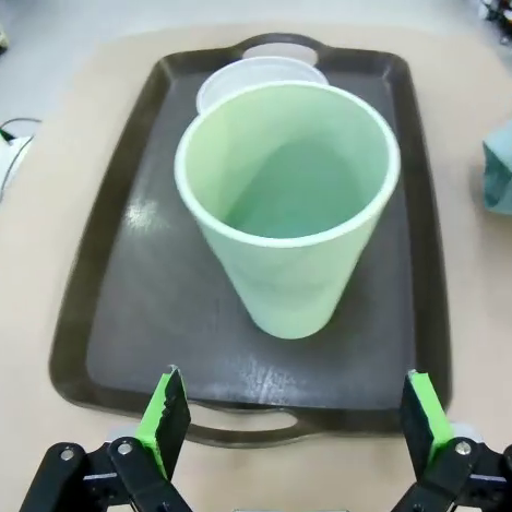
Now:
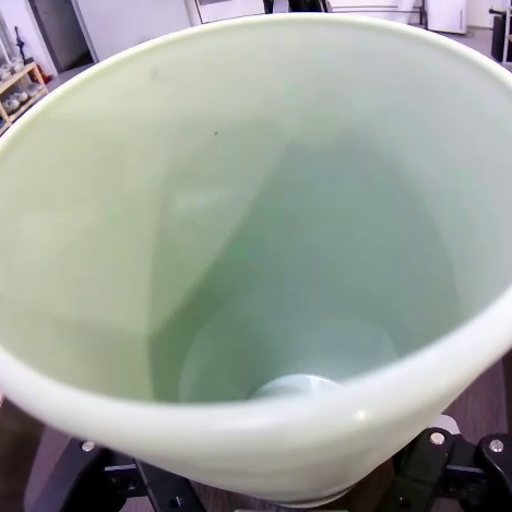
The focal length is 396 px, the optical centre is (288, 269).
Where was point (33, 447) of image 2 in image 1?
[91, 322]
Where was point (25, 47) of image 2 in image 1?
out of view
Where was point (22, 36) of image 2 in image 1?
out of view
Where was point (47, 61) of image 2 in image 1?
out of view
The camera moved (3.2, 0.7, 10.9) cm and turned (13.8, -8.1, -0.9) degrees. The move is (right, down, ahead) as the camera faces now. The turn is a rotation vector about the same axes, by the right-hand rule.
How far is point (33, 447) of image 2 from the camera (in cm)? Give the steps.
Match in image 1: (91, 322)
Lens distortion: too large to triangulate
Estimated depth ~ 18.2 cm
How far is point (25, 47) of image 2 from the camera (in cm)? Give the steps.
Match in image 1: out of view, so can't triangulate
Estimated depth ~ 305.2 cm
